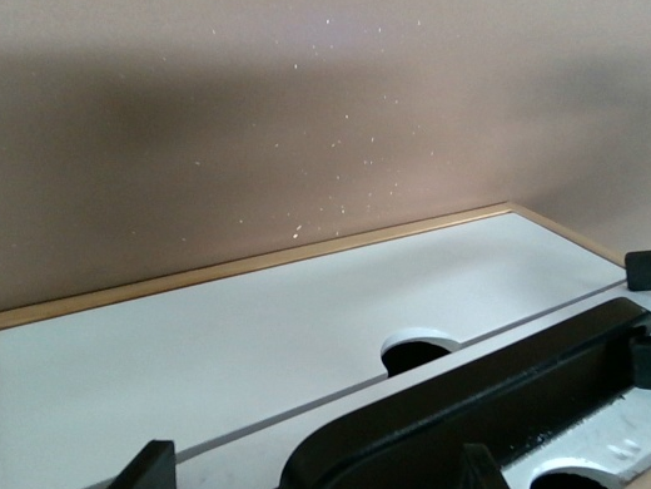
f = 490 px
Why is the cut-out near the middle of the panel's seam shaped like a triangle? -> It is not triangular; its edge is curved.
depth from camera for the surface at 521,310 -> Around 0.256 m
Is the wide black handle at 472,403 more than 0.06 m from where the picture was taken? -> Yep
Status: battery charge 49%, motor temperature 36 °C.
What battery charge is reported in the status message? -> 49%
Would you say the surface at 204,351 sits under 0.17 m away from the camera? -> Nope
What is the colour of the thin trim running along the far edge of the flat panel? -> Golden tan
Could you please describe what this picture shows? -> The picture shows a pale, flat panel with a cut-out and a tan edge, a brownish surface scattered with small light specks beyond it, and black parts in the foreground.
